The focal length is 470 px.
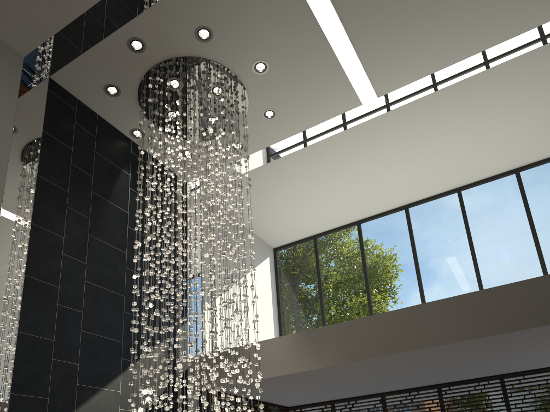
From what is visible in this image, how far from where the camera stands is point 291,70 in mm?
5840

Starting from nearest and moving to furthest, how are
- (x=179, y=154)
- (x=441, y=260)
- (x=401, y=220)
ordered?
(x=179, y=154) → (x=441, y=260) → (x=401, y=220)

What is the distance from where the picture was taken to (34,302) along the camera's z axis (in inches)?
171

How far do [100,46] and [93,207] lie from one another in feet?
5.42

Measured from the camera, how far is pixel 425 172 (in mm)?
7594

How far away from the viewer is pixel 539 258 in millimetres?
6824

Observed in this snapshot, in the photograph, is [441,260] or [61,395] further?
[441,260]

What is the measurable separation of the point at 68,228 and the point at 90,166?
0.95m

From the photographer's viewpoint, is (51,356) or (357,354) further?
(357,354)

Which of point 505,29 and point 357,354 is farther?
point 505,29

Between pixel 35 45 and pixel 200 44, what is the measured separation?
1.68 metres

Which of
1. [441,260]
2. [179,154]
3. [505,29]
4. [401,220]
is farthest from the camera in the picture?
[401,220]

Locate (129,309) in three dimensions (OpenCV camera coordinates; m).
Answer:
(-1.69, 1.18, 5.36)

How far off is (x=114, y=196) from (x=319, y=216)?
3776mm

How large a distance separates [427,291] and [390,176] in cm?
190

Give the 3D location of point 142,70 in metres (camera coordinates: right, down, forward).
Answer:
(-1.46, -1.44, 5.70)

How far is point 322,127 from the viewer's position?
21.8ft

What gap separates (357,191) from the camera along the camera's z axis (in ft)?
25.9

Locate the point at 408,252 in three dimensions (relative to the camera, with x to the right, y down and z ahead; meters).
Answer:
(2.23, 0.77, 7.91)

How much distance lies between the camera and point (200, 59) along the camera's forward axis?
5631 millimetres

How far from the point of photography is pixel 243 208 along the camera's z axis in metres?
4.97

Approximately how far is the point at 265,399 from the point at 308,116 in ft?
13.5

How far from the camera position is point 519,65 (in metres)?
5.99
